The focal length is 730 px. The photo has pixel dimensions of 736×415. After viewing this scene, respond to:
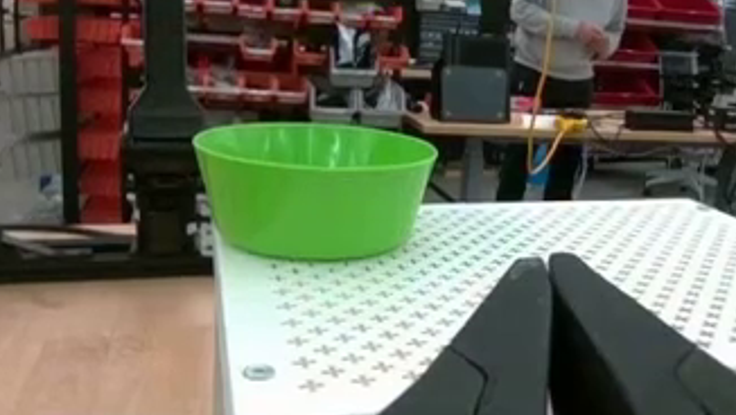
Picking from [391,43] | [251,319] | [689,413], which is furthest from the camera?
[391,43]

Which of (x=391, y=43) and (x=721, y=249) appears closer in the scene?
(x=721, y=249)

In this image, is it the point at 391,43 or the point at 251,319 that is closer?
the point at 251,319

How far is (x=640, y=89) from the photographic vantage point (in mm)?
4406

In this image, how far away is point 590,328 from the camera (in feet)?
0.254

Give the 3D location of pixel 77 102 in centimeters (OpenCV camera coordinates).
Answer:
(-99.9, -37.2, 269.2)

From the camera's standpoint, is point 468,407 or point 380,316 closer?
point 468,407

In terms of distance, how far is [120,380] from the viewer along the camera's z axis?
0.561 m

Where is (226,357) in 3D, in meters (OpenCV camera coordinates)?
(-0.045, 0.049, 0.254)

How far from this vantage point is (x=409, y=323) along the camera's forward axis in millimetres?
279

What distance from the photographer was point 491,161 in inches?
104.46

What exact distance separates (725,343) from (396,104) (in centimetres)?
207.2

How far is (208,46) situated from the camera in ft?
7.969

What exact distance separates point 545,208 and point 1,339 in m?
0.443

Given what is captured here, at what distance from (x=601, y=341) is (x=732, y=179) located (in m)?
3.161

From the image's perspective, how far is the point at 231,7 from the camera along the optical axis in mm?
2283

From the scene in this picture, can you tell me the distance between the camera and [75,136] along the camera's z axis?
8.864 ft

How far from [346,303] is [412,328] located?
3.2 centimetres

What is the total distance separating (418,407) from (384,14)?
92.70 inches

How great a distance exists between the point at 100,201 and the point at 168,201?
218.3 centimetres

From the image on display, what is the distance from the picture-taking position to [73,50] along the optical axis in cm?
264.2

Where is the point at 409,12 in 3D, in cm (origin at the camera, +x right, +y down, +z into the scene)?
(14.1, -64.3, 237.8)

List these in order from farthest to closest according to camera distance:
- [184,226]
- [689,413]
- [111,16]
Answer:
[111,16] → [184,226] → [689,413]
